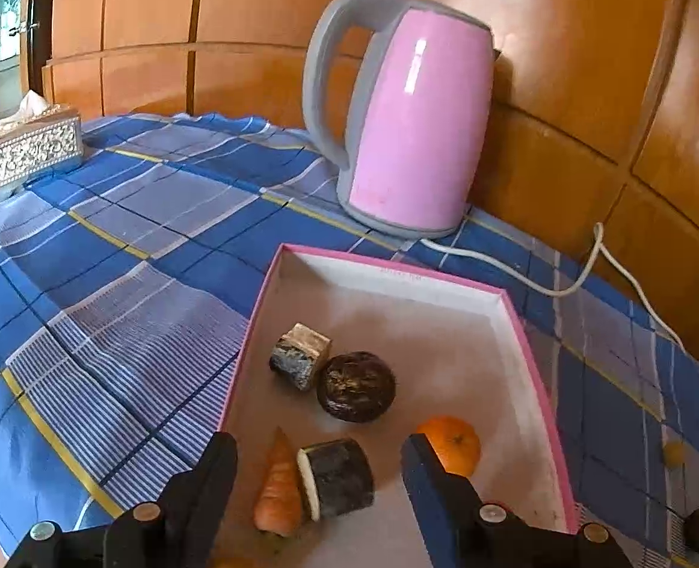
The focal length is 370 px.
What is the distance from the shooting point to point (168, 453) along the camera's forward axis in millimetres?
159

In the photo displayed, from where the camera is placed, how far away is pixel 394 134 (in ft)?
1.062

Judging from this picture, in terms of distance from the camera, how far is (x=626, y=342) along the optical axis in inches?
13.71

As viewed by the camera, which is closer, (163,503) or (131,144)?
(163,503)

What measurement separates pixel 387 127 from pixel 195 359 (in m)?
0.257

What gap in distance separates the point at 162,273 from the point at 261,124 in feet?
1.424

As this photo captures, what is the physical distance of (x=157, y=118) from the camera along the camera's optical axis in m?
0.629

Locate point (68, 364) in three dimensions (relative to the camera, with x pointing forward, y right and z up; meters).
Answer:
(0.183, -0.180, -0.045)

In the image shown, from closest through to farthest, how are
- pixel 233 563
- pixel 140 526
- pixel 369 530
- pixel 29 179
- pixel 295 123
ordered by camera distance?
pixel 140 526, pixel 233 563, pixel 369 530, pixel 29 179, pixel 295 123

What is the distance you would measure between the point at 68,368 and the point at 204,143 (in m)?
0.442

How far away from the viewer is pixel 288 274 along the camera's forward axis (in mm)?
277

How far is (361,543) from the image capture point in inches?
5.64

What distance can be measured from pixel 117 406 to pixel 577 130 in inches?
22.25

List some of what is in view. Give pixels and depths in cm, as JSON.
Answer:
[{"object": "silver tissue box", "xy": [29, 154], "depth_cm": 34.8}, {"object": "carrot", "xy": [280, 485], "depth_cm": 14.4}, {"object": "pink-rimmed tray", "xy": [471, 354], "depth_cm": 26.1}, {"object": "pink kettle", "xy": [411, 122], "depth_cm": 31.4}, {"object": "dark round fruit", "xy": [356, 386], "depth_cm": 19.2}]

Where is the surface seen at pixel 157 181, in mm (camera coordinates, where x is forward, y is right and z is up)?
(405, -233, 136)

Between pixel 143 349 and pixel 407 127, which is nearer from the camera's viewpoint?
pixel 143 349

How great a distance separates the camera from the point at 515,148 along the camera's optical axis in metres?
0.451

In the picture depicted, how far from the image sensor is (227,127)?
0.593 metres
